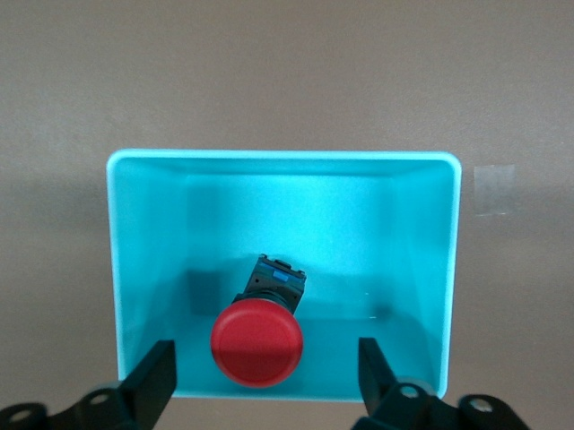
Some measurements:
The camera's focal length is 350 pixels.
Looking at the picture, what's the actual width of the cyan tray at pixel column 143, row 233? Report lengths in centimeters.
About 14.1 cm, judging by the image.
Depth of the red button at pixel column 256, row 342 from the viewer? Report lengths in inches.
5.5 in or so.
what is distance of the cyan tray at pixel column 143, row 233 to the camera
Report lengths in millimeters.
Around 162 mm.
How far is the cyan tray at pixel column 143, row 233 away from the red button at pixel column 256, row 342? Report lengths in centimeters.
approx 7.4 cm
